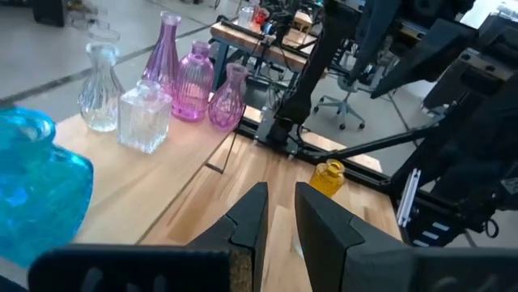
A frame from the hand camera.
Shove the ribbed pink vase at (195, 77) away from the big teal vase at (45, 173): does it go right or left in this picture? -> right
If the wrist turned the camera toward the big teal vase at (45, 173), would it be turning right or left? -> left
With a depth crop keeping only points farther than some threshold, which of the big teal vase at (45, 173) or the ribbed pink vase at (195, 77) could be kept while the other is removed? -> the ribbed pink vase
Which fits the blank to make this false, farther from or closer to: 'the big teal vase at (45, 173) is ___ the camera than the ribbed pink vase at (195, 77)'? -> farther from
